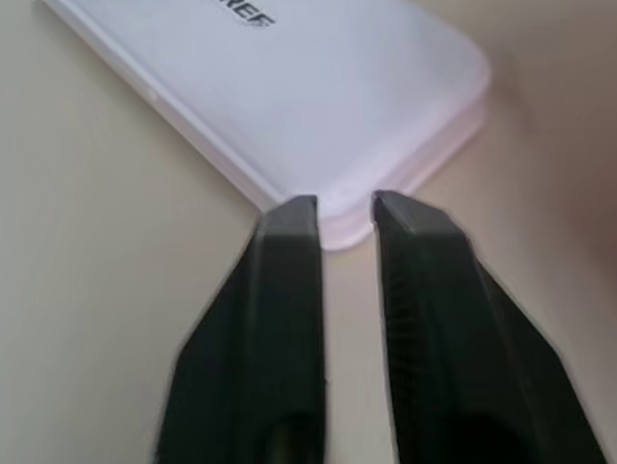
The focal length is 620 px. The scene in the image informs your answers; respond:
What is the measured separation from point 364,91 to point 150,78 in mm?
68

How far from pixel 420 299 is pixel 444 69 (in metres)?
0.125

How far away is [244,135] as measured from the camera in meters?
0.174

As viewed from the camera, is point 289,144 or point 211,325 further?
point 289,144

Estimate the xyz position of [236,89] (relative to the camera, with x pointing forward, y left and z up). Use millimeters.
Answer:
(182, 22, 43)

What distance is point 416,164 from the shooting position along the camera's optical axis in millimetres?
174

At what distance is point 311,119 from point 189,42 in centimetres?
5.3

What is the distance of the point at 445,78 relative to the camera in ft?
0.575

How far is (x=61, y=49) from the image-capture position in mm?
238

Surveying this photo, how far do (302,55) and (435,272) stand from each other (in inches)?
5.12

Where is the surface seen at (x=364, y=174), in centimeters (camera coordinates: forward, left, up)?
(16.5, -1.5, 1.6)

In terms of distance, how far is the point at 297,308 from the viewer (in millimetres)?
66

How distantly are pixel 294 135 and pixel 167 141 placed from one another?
0.057m

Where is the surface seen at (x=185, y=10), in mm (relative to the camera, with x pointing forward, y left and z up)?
(201, 42, 75)

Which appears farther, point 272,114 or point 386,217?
point 272,114

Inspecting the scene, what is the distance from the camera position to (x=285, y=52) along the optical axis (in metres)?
0.187

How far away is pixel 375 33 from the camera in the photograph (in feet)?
0.611

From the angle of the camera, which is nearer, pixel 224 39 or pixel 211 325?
pixel 211 325

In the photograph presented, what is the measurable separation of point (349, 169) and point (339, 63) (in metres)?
0.038

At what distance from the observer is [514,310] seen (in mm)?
69

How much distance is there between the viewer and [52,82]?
9.06 inches
